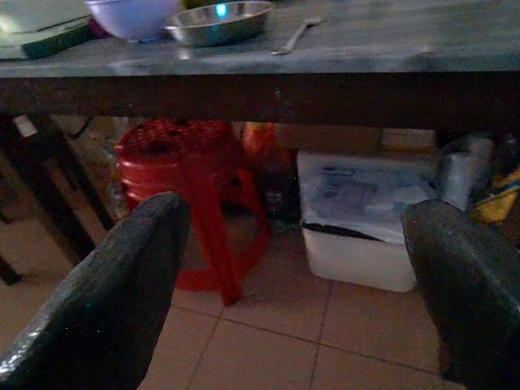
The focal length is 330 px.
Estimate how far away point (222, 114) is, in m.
0.45
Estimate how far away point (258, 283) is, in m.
1.00
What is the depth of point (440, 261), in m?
0.08
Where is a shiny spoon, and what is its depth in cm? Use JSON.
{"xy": [286, 49], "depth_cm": 38.0}
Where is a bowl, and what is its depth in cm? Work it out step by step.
Location: (192, 28)
Edges: (168, 32), (267, 16)
Span in the image = sqrt((267 - 168)^2 + (32 - 16)^2) = 100 px
True span: about 13.5 cm
Distance from the camera = focal length * true span / span in the image = 330 * 13.5 / 100 = 44.5 cm
